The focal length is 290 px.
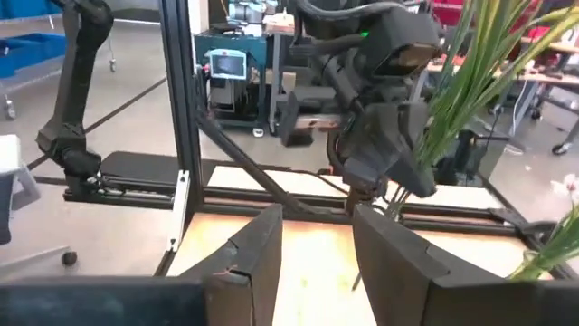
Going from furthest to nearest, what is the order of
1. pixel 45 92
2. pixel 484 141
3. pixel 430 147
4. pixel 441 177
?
pixel 45 92
pixel 441 177
pixel 484 141
pixel 430 147

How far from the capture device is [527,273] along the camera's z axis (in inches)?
17.18

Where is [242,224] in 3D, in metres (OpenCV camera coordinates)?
(-0.102, 0.125, 0.616)

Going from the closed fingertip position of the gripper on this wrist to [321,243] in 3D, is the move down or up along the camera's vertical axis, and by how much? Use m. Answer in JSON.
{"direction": "down", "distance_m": 0.139}

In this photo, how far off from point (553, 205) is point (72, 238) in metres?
3.334

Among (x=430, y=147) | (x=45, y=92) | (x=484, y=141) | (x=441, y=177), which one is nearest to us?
(x=430, y=147)

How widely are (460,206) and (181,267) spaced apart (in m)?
0.639

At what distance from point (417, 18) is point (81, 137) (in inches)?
24.89

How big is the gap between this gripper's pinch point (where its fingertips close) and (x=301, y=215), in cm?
53.5

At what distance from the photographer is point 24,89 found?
3307 mm

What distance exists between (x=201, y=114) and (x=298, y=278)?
1.112 feet

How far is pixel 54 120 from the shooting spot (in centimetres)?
57.1

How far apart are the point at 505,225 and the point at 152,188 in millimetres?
803

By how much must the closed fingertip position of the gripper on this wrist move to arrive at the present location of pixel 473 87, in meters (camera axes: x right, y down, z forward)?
(0.100, -0.065, 0.065)

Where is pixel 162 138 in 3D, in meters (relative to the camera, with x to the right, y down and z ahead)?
(-1.170, -0.245, 2.659)

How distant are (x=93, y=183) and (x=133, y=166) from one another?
1787 mm

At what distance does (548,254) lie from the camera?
41.4 cm

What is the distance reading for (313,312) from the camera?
18.14 inches

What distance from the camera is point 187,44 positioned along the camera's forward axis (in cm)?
45.6

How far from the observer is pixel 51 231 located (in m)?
1.647

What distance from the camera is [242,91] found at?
272.6 centimetres

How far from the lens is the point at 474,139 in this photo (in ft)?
6.620

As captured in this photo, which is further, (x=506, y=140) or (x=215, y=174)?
(x=506, y=140)

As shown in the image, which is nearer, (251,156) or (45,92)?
(251,156)

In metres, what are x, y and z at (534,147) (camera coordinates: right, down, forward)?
(2.677, -0.195, 3.171)

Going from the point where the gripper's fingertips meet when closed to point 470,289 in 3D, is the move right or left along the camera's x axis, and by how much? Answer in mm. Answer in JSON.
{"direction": "right", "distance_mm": 19}

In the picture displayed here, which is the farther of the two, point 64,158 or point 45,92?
point 45,92
